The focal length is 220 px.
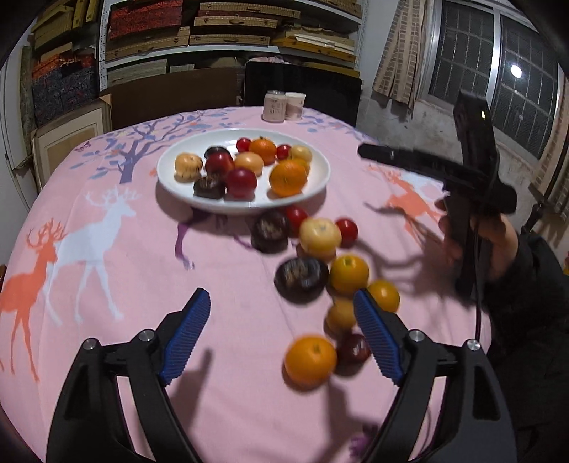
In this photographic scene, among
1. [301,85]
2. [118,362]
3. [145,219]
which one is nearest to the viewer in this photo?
[118,362]

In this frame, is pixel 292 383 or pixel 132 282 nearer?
pixel 292 383

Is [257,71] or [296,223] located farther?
[257,71]

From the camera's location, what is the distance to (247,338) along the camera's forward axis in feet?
0.505

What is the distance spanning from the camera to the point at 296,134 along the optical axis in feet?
1.679

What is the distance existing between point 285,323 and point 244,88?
1407mm

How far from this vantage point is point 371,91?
1439mm

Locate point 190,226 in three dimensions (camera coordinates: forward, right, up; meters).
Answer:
(0.234, -0.103, 0.010)

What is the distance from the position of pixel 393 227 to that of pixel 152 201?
33.1cm

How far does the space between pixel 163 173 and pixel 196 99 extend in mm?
1199

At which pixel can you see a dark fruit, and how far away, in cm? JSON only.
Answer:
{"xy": [301, 279], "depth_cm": 18.0}

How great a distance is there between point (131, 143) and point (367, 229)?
52.3 cm

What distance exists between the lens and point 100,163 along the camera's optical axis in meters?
0.331

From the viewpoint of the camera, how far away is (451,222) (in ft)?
0.585

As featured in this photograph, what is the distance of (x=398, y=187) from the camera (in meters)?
0.370

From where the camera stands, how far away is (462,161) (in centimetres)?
100.9

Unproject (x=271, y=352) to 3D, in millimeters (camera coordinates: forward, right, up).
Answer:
(148, -7, -88)

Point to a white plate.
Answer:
(200, 199)

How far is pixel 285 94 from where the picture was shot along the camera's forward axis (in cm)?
54.2
